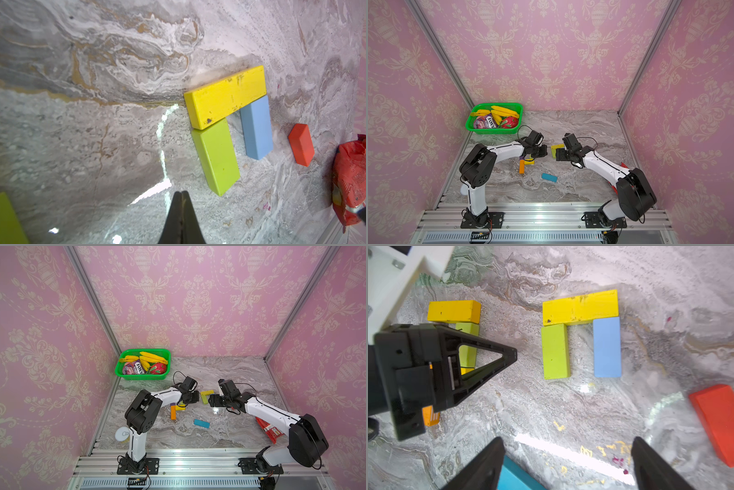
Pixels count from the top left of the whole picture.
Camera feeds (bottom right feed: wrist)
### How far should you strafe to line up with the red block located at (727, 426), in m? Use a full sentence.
The left/right displacement of the red block located at (727, 426) relative to the tool tip is 0.141 metres right.

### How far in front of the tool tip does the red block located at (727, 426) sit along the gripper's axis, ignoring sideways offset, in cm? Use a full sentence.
Along where the gripper points, the separation between its tips and the red block located at (727, 426) is 3.5 centimetres.

